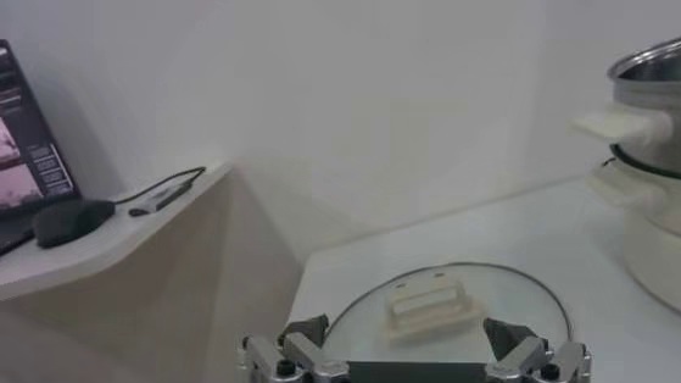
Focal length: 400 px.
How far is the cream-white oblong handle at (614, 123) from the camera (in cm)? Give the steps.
Real size ≈ 7.9 cm
Edges: (578, 118), (671, 133)
Apparent size = √((671 - 578)² + (133 - 118)²) = 94 px
Distance = focal length × real size / apparent size = 400 × 7.9 / 94 = 33.6 cm
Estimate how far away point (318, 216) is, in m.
0.73
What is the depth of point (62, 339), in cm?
84.0
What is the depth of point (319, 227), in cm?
74.2
